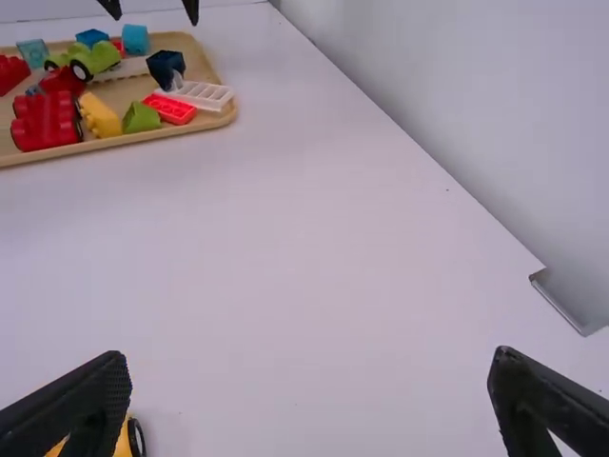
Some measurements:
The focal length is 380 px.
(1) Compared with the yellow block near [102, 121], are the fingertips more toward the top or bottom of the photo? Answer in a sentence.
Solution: The fingertips are closer to the bottom edge than the yellow block near [102, 121].
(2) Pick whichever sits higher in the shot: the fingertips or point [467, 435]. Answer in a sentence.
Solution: The fingertips are higher in the shot.
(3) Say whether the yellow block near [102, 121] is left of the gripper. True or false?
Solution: true
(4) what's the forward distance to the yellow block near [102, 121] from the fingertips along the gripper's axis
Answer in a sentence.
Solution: Ignoring sideways offset, the yellow block near [102, 121] is ahead of the fingertips along the gripper's axis by 0.35 m.
